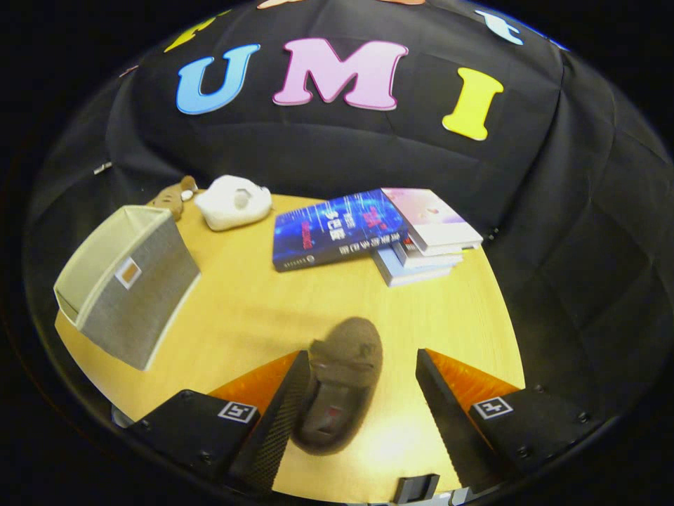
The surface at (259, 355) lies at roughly 304 mm from the camera.
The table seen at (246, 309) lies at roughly 369 mm from the camera.
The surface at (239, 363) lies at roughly 289 mm from the camera.
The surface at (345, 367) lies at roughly 232 mm from the camera.
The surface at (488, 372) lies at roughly 272 mm from the camera.
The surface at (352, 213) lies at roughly 481 mm from the camera.
